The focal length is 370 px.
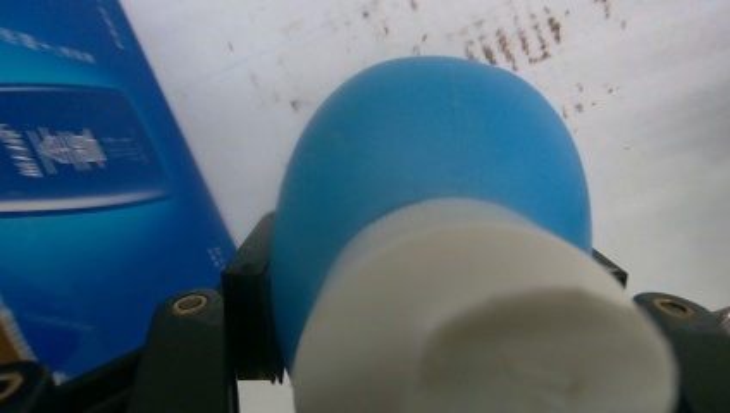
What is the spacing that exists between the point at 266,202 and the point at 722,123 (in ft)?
1.054

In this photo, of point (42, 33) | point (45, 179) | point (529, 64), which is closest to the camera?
point (45, 179)

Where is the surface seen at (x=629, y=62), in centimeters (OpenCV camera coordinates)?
(17.7, -9.6, 24.6)

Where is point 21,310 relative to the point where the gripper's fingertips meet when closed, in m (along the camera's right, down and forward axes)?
(-0.125, 0.028, 0.011)

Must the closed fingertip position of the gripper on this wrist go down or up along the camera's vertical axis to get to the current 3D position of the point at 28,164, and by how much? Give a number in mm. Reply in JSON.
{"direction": "up", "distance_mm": 23}

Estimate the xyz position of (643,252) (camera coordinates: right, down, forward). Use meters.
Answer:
(0.206, 0.034, 0.273)

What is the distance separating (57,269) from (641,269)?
13.83 inches

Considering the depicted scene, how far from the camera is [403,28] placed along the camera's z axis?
0.247 meters

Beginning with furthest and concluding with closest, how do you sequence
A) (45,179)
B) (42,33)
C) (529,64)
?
1. (529,64)
2. (42,33)
3. (45,179)

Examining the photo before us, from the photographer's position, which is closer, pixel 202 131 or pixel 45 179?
pixel 45 179

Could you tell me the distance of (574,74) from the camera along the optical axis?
0.249m

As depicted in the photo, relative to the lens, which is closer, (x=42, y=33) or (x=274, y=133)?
(x=42, y=33)

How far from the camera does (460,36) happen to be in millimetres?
247

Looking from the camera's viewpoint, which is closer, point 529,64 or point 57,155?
point 57,155

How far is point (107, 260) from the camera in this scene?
165 mm

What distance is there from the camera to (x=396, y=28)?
0.812 ft

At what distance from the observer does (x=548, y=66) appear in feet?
0.816

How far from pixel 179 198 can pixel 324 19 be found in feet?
0.494

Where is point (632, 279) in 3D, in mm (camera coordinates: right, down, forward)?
(202, 55, 277)

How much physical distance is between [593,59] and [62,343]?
1.054 feet

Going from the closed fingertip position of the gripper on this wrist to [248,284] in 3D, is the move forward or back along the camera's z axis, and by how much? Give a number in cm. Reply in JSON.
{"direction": "back", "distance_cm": 2.6}

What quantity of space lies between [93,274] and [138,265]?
0.089 feet

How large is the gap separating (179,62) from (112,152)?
97 mm

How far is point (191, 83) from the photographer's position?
25.9 cm

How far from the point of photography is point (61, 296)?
0.456 ft

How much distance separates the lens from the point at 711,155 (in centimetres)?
25.7

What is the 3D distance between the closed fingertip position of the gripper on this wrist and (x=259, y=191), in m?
0.184
